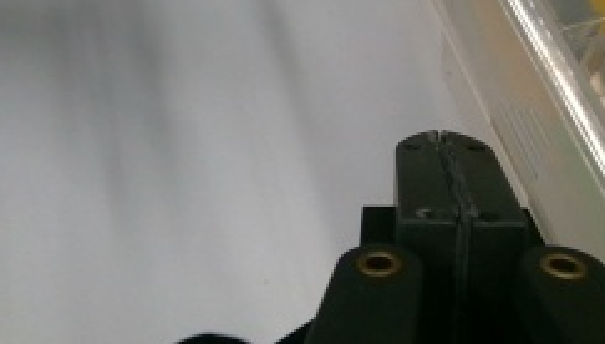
Is point [591, 322] or point [314, 43] the nearer one? It looks like point [591, 322] is nearer.
If I'm looking through this camera, how far away is point [240, 93]? 12.6 inches or so.
From this vantage point, how far off is point [314, 275]? It's 10.9 inches away.
distance from camera to point [128, 317]? Close to 11.3 inches.
